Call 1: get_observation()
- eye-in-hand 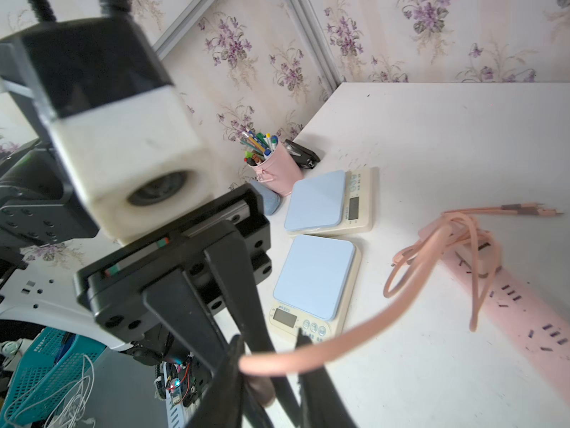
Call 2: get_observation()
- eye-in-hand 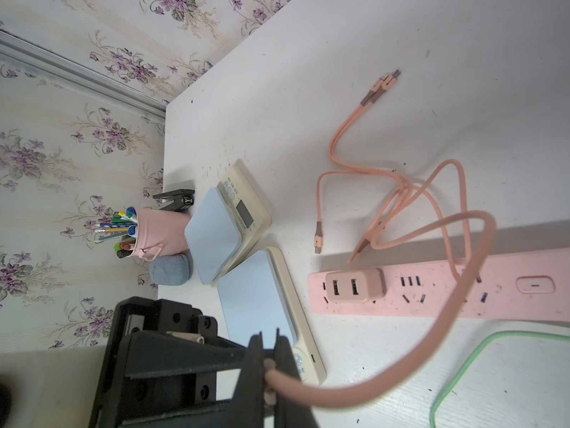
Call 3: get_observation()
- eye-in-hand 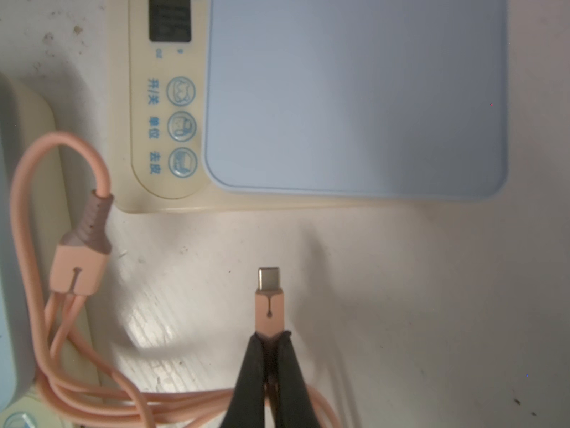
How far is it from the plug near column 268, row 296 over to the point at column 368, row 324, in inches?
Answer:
3.0 in
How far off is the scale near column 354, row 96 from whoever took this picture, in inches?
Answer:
3.7 in
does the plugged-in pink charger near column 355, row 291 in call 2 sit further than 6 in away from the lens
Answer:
yes
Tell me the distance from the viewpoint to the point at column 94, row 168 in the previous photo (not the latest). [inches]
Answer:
22.3 in
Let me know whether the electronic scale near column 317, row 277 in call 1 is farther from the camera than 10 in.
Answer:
yes
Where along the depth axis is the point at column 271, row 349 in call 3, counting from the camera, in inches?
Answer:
3.3 in
